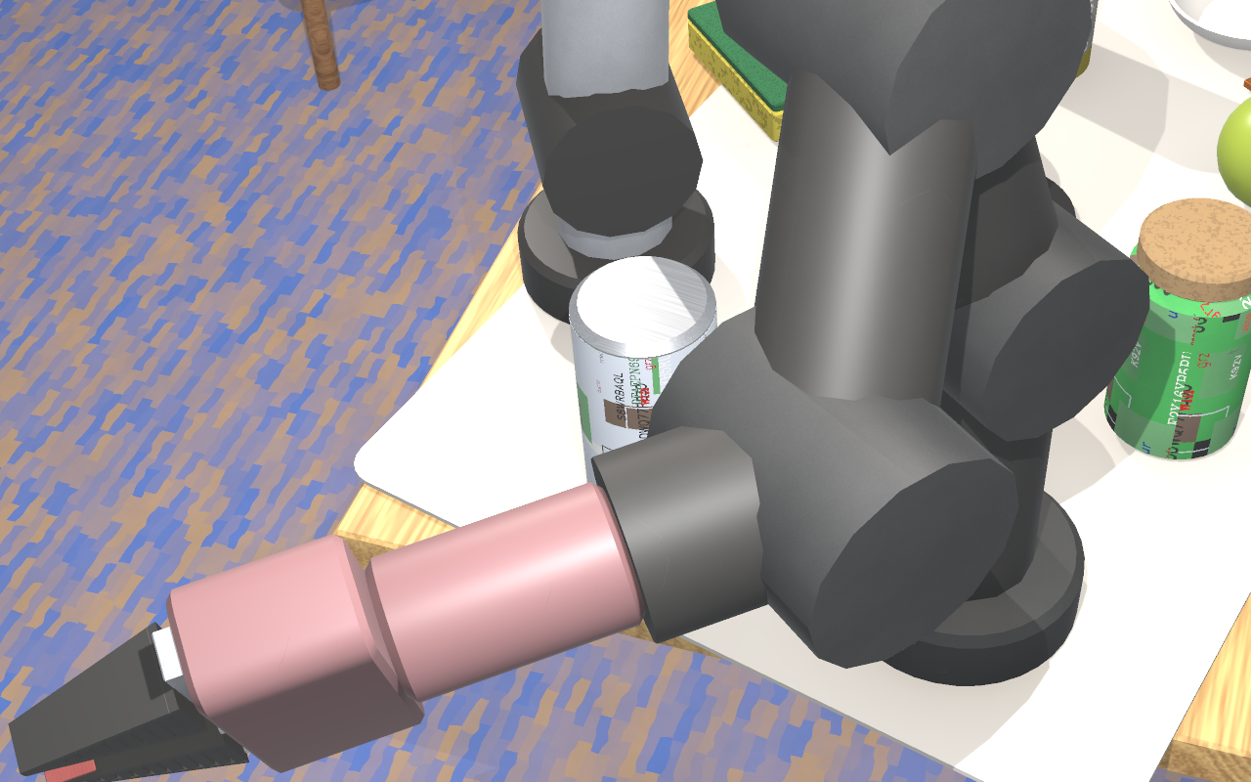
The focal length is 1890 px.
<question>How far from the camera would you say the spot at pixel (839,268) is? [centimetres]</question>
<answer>58.0 cm</answer>
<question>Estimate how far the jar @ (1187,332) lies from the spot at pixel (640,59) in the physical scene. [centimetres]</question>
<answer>28.6 cm</answer>
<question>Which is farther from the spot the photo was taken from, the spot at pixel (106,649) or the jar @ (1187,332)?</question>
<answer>the spot at pixel (106,649)</answer>
